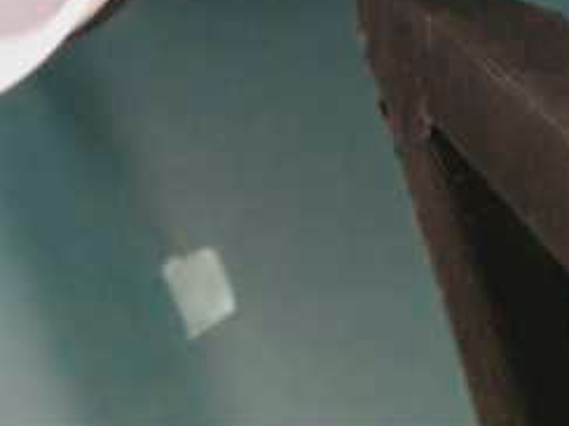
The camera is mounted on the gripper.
Q1. Find the depth of the small pale scrap near (197, 279).
A: 20.9 centimetres
B: 49.0 centimetres
C: 32.0 centimetres
A1. C

Q2. Please work out how wide the small pale scrap near (197, 279) is.
A: 2.6 centimetres
B: 1.3 centimetres
A2. B

